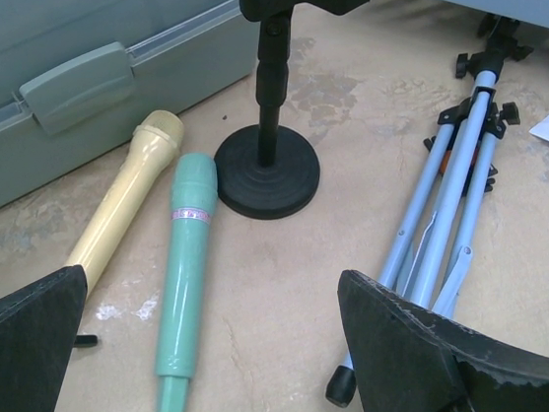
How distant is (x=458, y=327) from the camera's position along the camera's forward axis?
3.77 inches

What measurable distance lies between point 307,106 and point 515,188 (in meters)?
0.230

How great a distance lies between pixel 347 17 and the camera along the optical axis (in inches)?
22.45

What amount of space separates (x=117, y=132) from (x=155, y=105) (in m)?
0.047

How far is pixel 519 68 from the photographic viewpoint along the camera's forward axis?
535mm

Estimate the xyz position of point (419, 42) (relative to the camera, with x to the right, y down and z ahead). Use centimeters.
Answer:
(18.0, -20.4, 55.1)

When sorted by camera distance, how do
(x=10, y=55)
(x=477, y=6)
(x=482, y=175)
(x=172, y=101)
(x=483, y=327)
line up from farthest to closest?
(x=477, y=6)
(x=172, y=101)
(x=482, y=175)
(x=483, y=327)
(x=10, y=55)

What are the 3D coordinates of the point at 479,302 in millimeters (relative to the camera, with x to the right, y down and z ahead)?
(179, 85, 392)

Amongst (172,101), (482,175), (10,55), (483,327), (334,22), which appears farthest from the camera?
(334,22)

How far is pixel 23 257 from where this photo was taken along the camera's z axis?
1.255 ft

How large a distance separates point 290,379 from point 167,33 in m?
0.315

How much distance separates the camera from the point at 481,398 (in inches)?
2.71

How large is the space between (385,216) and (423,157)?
0.086 meters

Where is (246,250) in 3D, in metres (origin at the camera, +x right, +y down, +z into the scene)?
(-0.027, 0.042, 0.401)

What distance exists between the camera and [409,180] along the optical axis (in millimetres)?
450

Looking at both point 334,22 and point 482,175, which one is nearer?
point 482,175

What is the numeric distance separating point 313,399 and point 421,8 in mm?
508

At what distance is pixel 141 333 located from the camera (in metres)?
0.357

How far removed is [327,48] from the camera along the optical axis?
539 mm

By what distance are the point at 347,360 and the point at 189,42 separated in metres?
0.303

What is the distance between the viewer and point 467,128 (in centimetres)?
41.0

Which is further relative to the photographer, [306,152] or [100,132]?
[306,152]

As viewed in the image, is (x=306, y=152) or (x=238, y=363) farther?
(x=306, y=152)
